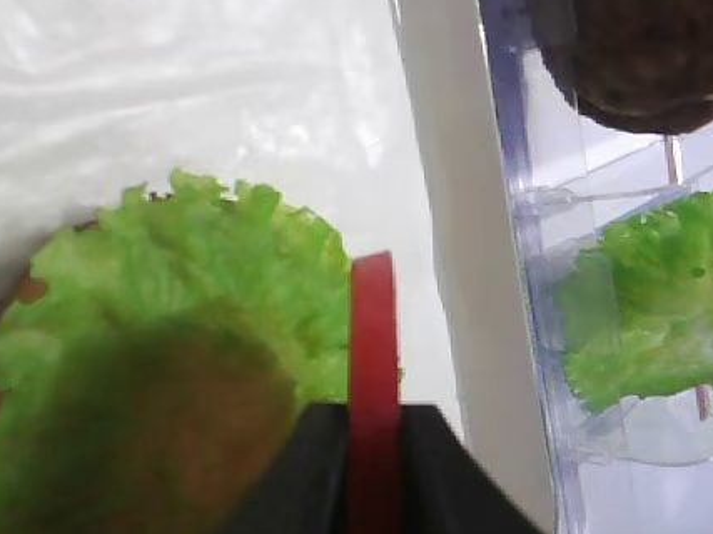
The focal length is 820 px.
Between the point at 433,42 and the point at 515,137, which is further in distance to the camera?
the point at 515,137

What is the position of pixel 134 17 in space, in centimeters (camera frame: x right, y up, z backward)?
(-4.9, 5.5, -18.4)

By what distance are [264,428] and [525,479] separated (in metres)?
0.130

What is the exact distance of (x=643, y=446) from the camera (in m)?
0.325

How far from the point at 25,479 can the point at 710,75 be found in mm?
224

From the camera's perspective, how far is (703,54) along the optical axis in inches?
10.04

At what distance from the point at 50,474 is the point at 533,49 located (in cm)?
23.8

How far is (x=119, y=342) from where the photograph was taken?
0.512ft

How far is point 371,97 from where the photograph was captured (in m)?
0.244

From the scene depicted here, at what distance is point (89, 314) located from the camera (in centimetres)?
15.0

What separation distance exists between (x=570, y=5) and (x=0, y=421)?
23.0cm

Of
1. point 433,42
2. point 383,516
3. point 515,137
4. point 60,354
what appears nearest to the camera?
point 383,516

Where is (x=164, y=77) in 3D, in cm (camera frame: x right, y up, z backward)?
(-4.4, 4.3, -18.9)

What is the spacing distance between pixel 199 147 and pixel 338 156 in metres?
0.049

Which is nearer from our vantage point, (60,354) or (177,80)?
(60,354)

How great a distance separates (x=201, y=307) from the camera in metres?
0.171

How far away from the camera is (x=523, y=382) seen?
273 millimetres

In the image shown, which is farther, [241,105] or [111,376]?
[241,105]

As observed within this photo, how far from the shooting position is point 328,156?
0.229 meters

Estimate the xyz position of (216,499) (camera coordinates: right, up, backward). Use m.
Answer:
(-0.029, -0.049, -0.173)

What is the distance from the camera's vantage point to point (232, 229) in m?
0.176

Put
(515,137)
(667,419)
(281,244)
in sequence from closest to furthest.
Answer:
(281,244)
(515,137)
(667,419)
